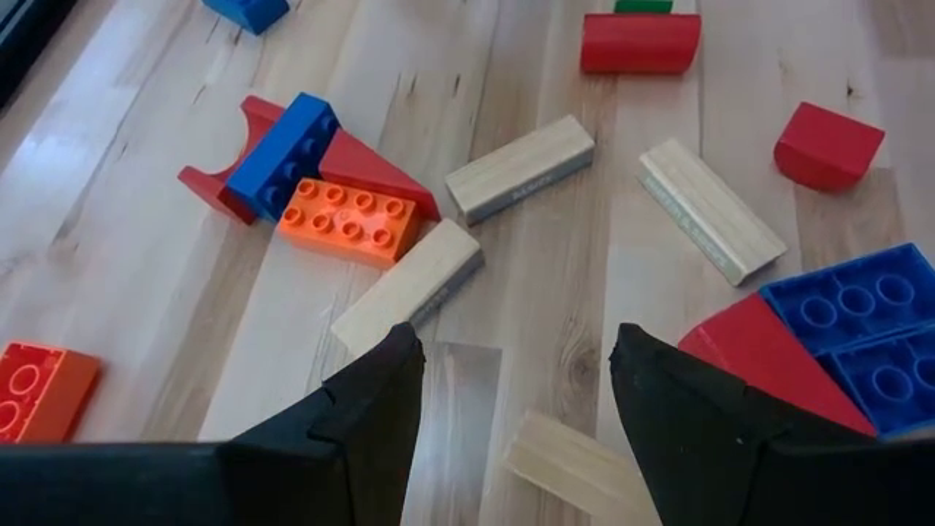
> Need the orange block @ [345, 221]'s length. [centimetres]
Around 6.5 centimetres, longest side.
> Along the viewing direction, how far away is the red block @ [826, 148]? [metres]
I'd estimate 0.217 metres.
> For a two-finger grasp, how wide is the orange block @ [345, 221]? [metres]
Probably around 0.034 metres.
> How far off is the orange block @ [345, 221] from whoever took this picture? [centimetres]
It's roughly 23.2 centimetres from the lens.
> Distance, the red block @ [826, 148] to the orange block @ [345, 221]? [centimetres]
The distance is about 22.9 centimetres.
